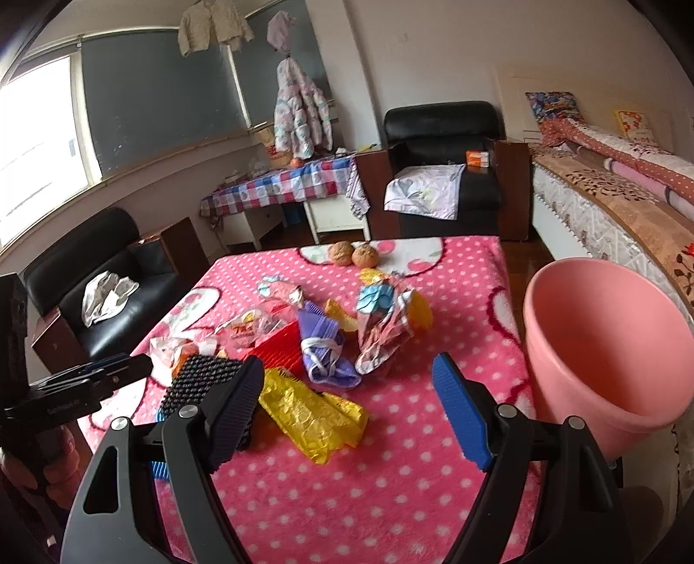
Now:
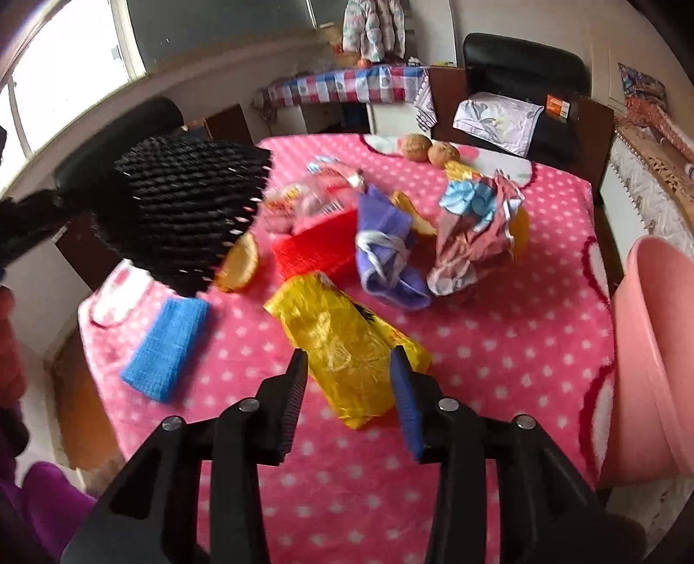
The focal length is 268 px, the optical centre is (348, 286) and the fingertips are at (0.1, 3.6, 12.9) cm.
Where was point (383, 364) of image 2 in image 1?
[335, 417]
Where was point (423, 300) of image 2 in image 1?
[355, 379]
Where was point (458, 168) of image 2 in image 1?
[368, 274]
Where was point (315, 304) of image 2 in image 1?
[281, 385]
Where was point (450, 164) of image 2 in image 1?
[362, 270]
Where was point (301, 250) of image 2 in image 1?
[263, 355]
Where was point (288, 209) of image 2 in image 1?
[248, 329]
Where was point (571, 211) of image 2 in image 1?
[477, 272]
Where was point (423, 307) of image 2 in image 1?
[356, 384]
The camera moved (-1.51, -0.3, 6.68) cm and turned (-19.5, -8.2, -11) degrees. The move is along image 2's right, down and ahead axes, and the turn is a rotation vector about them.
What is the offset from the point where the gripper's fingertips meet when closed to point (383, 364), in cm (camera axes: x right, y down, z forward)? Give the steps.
Match in image 1: (335, 417)
Lens distortion: too large to triangulate
Estimated depth ≈ 12.3 cm
Right of the camera ≈ 1.7 cm
Down from the camera ≈ 3.7 cm
Offset = (right, down, depth) − fingertips = (1.7, 3.7, 12.3) − (0.1, 3.6, 12.9) = (1.6, 0.1, -0.6) cm
Between the fingers? yes
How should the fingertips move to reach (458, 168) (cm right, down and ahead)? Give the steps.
Match in image 1: (368, 274)
Lens distortion: too large to triangulate
Estimated depth ≈ 17.8 cm
Right of the camera ≈ 8.4 cm
Down from the camera ≈ -9.0 cm
Offset = (right, down, depth) − fingertips = (8.4, -9.0, 17.8) − (0.1, 3.6, 12.9) = (8.3, -12.6, 4.9) cm
Between the fingers? no
